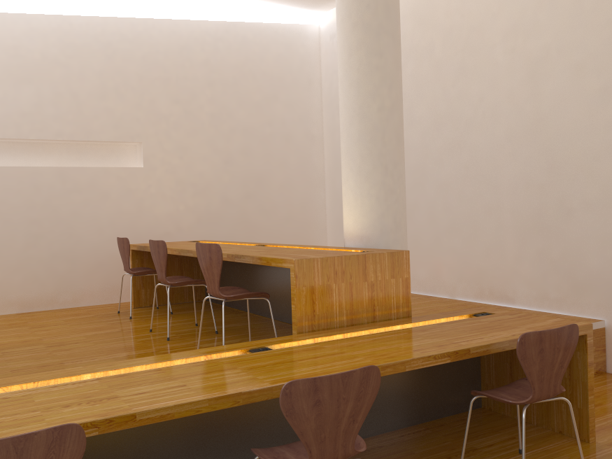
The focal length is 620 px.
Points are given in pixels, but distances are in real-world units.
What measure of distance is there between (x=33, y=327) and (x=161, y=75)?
2.93m

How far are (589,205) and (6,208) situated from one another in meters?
5.03

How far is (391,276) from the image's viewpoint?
348cm

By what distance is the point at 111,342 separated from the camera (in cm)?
428

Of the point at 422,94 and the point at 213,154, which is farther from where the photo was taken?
the point at 213,154

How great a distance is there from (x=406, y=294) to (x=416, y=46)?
3350mm

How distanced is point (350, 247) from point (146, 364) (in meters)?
1.83

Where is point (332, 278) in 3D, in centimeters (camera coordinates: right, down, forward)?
(14, 26, 328)

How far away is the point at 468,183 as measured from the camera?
18.2ft

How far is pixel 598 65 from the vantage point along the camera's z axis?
14.5ft

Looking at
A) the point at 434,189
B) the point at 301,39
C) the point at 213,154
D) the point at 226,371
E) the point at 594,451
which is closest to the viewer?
the point at 226,371

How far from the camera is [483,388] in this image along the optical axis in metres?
3.75

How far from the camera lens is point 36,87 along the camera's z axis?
591cm

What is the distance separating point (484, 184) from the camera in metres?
5.38

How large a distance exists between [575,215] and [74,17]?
4.94 metres

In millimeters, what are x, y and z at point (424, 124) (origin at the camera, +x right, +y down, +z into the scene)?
(1149, -1017, 5995)

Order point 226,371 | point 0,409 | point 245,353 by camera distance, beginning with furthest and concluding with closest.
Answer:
1. point 245,353
2. point 226,371
3. point 0,409

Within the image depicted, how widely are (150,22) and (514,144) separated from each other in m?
3.90

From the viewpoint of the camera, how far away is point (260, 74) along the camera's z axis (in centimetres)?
713

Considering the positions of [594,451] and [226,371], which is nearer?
[226,371]

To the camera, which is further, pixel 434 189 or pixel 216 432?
pixel 434 189

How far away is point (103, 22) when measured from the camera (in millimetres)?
6229

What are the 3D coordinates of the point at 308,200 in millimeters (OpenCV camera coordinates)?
(25, -349, 7457)
